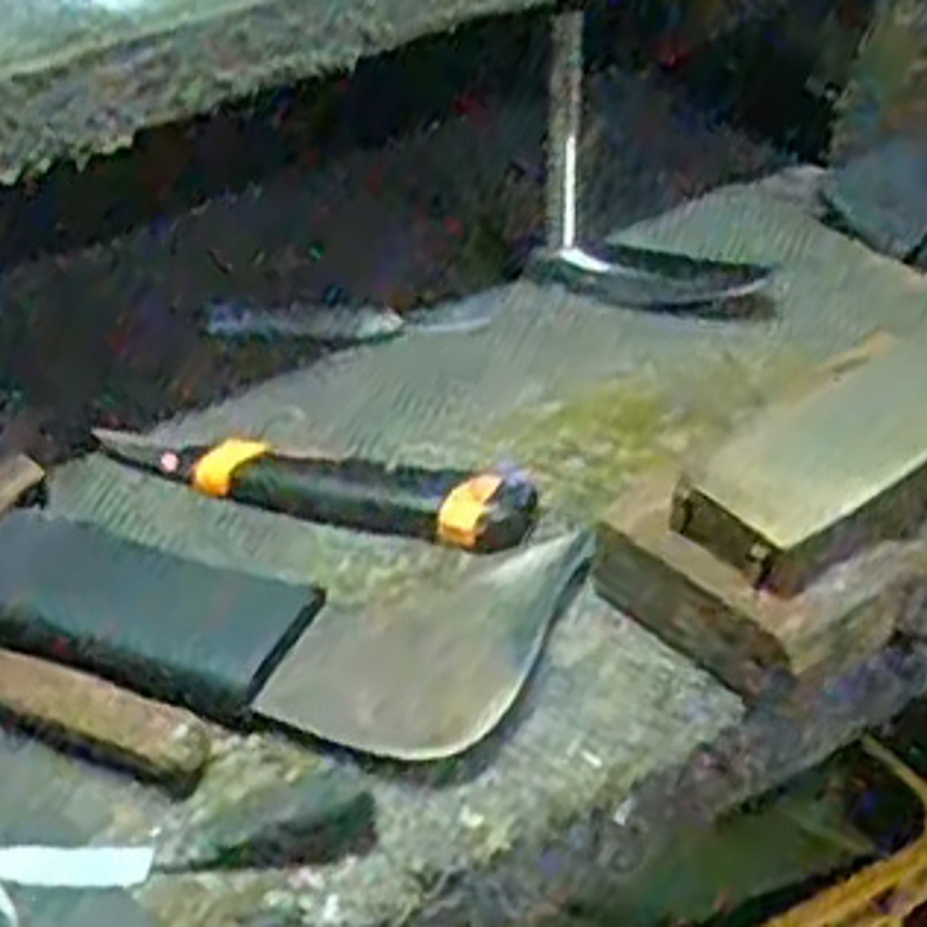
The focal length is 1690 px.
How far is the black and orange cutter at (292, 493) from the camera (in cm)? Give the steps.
Edge pixels: (104, 454), (539, 510)
True size across the view ≈ 17.1 cm
Size in pixels = √((539 - 104)² + (510 - 454)²) = 439 px
Depth = focal length · true size / size in pixels = 1690 · 17.1 / 439 = 65.8 cm
